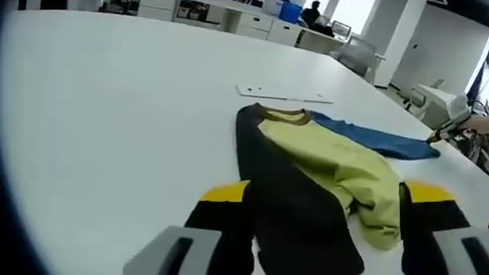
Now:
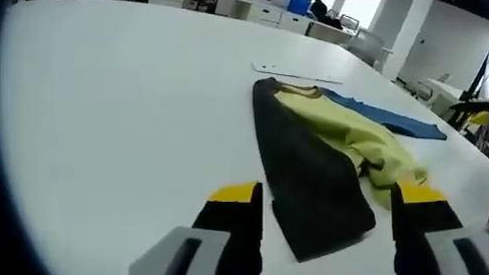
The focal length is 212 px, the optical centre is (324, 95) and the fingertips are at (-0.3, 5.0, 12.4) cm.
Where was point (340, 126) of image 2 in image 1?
[328, 163]
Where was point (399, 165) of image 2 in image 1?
[390, 205]
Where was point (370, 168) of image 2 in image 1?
[360, 207]
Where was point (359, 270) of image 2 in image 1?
out of view
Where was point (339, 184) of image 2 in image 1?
[326, 228]
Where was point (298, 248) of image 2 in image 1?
out of view
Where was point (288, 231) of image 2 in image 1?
out of view
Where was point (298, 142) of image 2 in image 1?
[282, 179]
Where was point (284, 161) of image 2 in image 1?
[268, 199]
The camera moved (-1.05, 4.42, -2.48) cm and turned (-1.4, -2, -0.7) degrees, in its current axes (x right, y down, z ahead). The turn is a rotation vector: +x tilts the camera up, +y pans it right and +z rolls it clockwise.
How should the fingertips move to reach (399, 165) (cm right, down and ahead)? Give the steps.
Same point in image 1: (390, 205)
Lens distortion: too large to triangulate
Depth by eye ≈ 27.6 cm
Right of the camera ≈ 10.6 cm
Down from the camera ≈ 9.9 cm
Offset = (right, down, depth) - fingertips = (10.6, 9.9, 27.6) - (-0.3, 5.0, 12.4) = (10.9, 4.9, 15.2) cm
Between the fingers? no
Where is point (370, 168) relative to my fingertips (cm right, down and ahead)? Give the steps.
Same point in image 1: (360, 207)
Lens distortion: too large to triangulate
Depth by eye ≈ 30.1 cm
Right of the camera ≈ 6.8 cm
Down from the camera ≈ 11.0 cm
Offset = (right, down, depth) - fingertips = (6.8, 11.0, 30.1) - (-0.3, 5.0, 12.4) = (7.1, 6.0, 17.7) cm
Between the fingers? no
